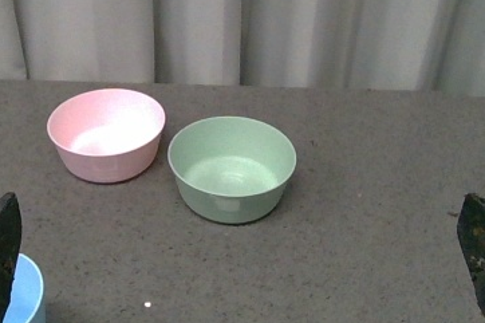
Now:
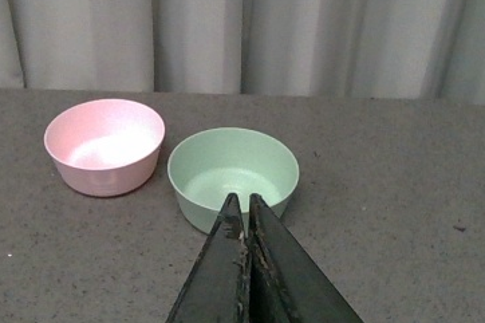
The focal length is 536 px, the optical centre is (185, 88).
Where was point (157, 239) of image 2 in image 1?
[157, 223]
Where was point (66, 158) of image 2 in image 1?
[68, 145]
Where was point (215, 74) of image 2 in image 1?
[214, 65]
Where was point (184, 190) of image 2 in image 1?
[184, 176]
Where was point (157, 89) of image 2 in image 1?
[158, 79]
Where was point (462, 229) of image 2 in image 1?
[455, 215]
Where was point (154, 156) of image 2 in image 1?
[155, 143]
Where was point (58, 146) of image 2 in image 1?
[60, 134]
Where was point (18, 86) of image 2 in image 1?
[20, 77]
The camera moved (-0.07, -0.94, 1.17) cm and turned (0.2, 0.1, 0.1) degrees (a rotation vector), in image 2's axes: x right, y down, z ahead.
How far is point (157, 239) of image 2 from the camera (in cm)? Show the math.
Same point in image 1: (157, 223)
Lens distortion: small
Corrected for the turn = (157, 223) rotated by (-0.2, -0.1, -0.1) degrees = (156, 225)
Parallax in y = 225 - 239 = -14 px
Pixels from centre = 225 - 88 = 137 px
Depth = (focal length * move down - pixels from centre * move ahead) / parallax = (536 * (-0.94) - 137 * 1.17) / (-14) = (-503.84 - 160.29) / (-14) = -664.13 / (-14) = 47.4 cm
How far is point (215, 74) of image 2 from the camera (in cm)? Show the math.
Same point in image 1: (214, 65)
Lens distortion: small
Corrected for the turn = (214, 65) rotated by (-0.2, -0.1, -0.1) degrees = (213, 67)
Parallax in y = 67 - 74 = -7 px, too small to triangulate
Depth ~ 68.9 cm
